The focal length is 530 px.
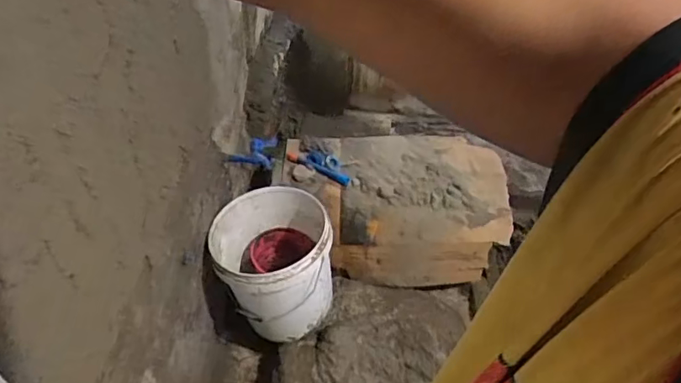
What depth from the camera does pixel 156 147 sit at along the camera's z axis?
96.9 cm

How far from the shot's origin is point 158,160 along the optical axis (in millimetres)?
977

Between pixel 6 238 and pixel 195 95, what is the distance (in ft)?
2.075

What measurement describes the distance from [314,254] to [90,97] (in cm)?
68.9

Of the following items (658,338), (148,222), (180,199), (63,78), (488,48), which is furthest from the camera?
(180,199)

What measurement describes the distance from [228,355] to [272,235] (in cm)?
35.8

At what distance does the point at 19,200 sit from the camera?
0.609m

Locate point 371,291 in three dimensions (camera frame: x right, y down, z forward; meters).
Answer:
(0.089, 0.290, 1.556)

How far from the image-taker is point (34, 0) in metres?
0.564

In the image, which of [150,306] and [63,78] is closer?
[63,78]

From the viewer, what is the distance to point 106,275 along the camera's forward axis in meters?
0.835

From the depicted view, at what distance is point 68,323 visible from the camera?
73.5 centimetres

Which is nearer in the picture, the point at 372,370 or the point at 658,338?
the point at 658,338

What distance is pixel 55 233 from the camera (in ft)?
2.222

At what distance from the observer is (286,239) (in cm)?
148.8

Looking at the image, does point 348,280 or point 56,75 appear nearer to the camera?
point 56,75

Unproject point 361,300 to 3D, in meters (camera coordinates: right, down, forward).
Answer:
(0.062, 0.315, 1.544)

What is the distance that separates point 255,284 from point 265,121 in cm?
63.9

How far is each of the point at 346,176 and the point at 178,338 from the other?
2.128 ft

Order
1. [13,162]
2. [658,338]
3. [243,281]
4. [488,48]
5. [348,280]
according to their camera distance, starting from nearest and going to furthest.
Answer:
[658,338] → [488,48] → [13,162] → [243,281] → [348,280]

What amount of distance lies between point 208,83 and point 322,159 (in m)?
0.478

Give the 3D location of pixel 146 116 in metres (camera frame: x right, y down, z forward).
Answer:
(-0.330, -0.128, 0.910)

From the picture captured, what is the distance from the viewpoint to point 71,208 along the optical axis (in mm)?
709
